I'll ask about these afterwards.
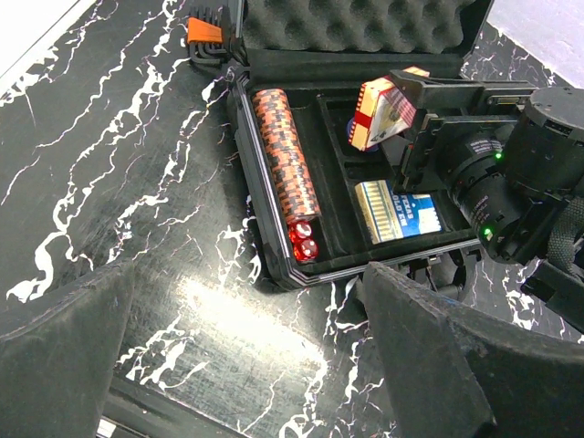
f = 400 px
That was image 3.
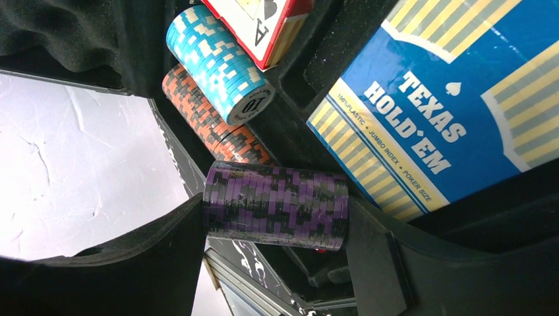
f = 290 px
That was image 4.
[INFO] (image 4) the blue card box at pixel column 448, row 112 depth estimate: 9 centimetres.
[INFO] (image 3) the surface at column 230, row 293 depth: 36 centimetres.
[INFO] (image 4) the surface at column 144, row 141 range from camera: 44 centimetres.
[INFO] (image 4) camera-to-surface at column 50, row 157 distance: 37 centimetres.
